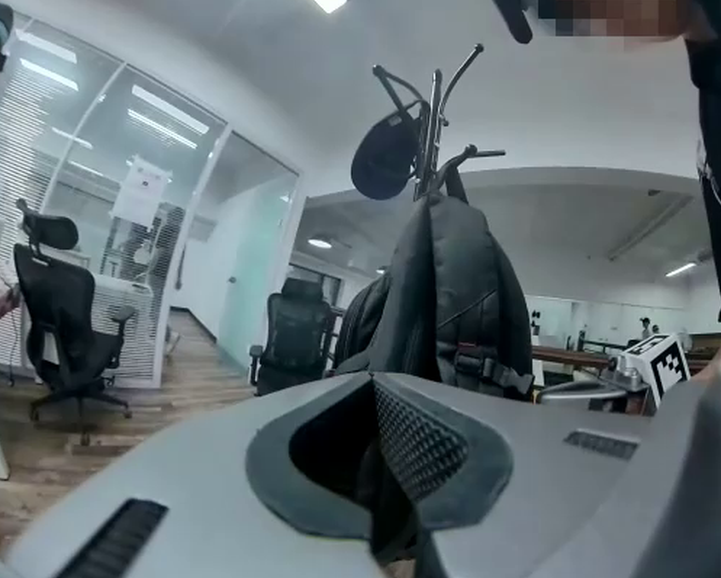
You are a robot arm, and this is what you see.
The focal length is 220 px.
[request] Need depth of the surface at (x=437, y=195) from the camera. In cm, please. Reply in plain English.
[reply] The camera sees the surface at (x=437, y=195) at a depth of 29.9 centimeters.
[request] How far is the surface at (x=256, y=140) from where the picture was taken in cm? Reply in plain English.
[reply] Along the camera's viewing axis, the surface at (x=256, y=140) is 177.7 centimeters out.
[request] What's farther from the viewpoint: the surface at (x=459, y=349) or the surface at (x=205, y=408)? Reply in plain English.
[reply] Of the two, the surface at (x=459, y=349) and the surface at (x=205, y=408), the farther is the surface at (x=205, y=408).
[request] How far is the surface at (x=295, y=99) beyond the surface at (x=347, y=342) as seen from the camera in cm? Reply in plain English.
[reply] How much farther the surface at (x=295, y=99) is than the surface at (x=347, y=342) from the camera: 154.7 centimeters.
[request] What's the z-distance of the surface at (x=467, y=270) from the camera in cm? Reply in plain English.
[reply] The scene depth at the surface at (x=467, y=270) is 23.6 centimeters.
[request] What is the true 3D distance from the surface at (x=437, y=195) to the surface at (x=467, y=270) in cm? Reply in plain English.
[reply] The real-world distance between the surface at (x=437, y=195) and the surface at (x=467, y=270) is approximately 13.7 centimeters.
